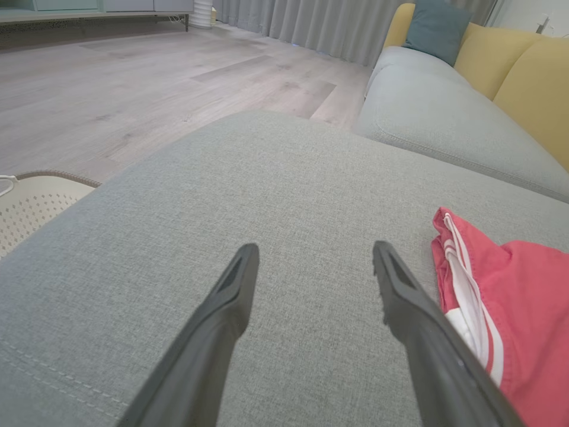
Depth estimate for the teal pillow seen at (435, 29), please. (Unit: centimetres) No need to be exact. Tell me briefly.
Looking through the camera, the teal pillow seen at (435, 29) is about 223 centimetres away.
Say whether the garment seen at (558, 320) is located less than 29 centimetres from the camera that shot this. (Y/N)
Y.
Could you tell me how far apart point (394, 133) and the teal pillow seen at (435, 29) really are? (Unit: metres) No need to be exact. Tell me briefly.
The straight-line distance between point (394, 133) and the teal pillow seen at (435, 29) is 2.26 metres.
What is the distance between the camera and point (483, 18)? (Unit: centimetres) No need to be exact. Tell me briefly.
Relative to the camera, point (483, 18) sits at a depth of 277 centimetres.
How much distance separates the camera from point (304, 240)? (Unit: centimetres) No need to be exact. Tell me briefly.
The z-distance from the camera to point (304, 240) is 25 centimetres.
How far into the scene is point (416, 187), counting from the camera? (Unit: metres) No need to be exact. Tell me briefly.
Seen from the camera, point (416, 187) lies at a depth of 0.35 metres.
